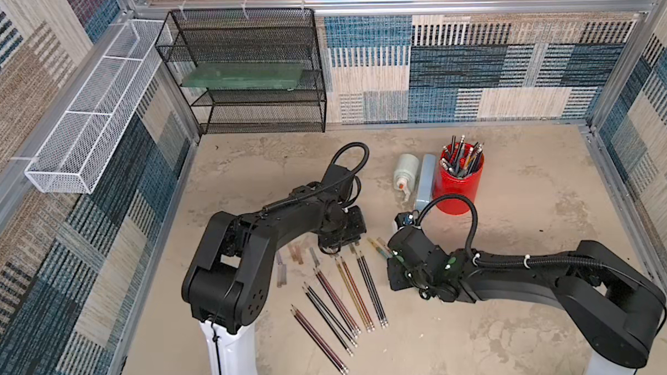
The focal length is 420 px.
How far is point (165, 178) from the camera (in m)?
1.11
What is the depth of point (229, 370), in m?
0.58
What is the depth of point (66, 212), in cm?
76.1
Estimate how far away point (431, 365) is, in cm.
82.2
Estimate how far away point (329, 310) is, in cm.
88.8
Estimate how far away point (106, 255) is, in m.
0.87
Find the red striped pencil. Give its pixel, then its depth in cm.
(305, 320), 87.2 cm
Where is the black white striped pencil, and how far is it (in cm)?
(311, 299), 90.1 cm
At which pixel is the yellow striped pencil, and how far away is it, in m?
(339, 264), 0.956 m
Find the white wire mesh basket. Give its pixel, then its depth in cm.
(75, 159), 71.3 cm
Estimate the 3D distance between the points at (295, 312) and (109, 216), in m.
0.44
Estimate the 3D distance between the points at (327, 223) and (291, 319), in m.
0.27
